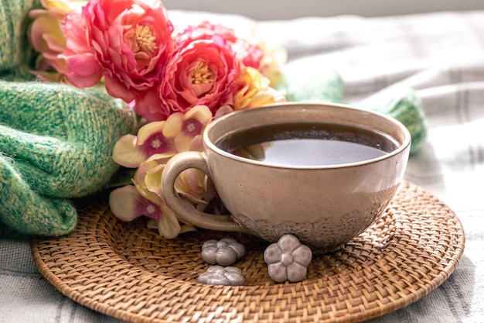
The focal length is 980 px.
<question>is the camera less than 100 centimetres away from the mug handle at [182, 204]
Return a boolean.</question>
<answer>True</answer>
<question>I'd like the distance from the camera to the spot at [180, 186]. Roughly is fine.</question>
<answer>60 centimetres.</answer>
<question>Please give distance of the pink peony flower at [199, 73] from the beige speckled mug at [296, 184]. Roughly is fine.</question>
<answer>12 centimetres.</answer>
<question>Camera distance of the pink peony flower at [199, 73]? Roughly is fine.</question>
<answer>61 centimetres.</answer>
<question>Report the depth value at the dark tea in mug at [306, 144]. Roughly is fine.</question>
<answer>60 centimetres.</answer>
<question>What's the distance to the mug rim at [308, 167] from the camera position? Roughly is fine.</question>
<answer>52 centimetres.</answer>
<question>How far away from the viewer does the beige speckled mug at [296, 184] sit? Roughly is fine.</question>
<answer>53 centimetres.</answer>
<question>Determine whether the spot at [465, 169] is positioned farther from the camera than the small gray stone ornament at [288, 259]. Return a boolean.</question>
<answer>True</answer>
